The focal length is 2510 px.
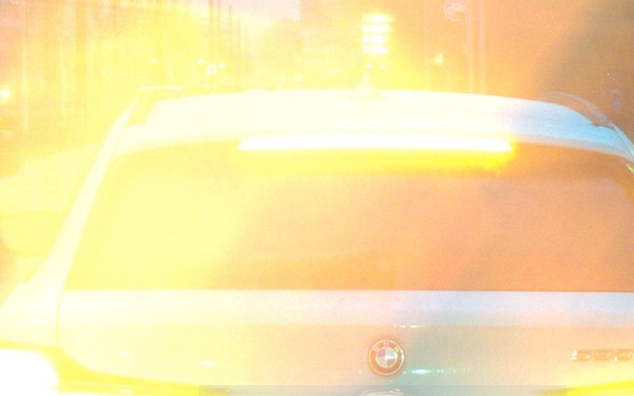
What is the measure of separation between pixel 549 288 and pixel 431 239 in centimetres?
25

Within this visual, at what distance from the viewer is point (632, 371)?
4894 millimetres

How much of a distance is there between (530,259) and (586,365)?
23cm

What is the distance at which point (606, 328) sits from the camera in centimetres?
494

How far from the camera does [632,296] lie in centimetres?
491

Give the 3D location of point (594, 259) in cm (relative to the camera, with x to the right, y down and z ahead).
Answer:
(54, 12, 491)

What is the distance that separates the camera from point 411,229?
491 cm

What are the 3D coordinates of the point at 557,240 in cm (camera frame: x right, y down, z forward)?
(47, 8, 491)

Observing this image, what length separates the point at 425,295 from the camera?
490 cm

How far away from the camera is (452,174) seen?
16.0 ft

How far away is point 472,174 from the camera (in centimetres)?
492

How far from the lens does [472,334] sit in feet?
16.1

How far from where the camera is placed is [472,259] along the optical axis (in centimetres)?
490

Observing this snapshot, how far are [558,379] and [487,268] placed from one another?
253 millimetres

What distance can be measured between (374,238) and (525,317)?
0.33 m

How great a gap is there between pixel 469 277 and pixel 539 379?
0.78 ft

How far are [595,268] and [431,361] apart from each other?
1.22 feet

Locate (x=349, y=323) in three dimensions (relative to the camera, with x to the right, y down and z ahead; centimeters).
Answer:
(6, 24, 491)
